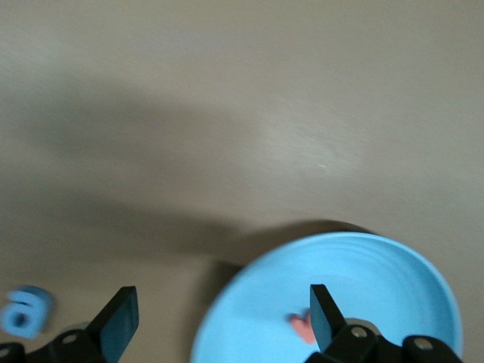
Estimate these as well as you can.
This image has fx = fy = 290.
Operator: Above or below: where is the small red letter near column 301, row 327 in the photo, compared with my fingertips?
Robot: Below.
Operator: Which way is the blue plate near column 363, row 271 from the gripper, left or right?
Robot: Right.
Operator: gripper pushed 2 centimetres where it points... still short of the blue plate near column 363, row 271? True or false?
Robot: True.
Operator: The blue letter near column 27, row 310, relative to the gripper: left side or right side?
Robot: Left.
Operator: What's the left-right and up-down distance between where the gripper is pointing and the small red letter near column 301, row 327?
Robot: Right 5.4 centimetres, down 5.3 centimetres.
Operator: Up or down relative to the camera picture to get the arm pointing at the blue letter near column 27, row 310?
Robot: Down.
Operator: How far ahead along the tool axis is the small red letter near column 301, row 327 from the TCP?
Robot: About 4.5 centimetres.
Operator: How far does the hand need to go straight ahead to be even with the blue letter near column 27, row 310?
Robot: About 3.1 centimetres.
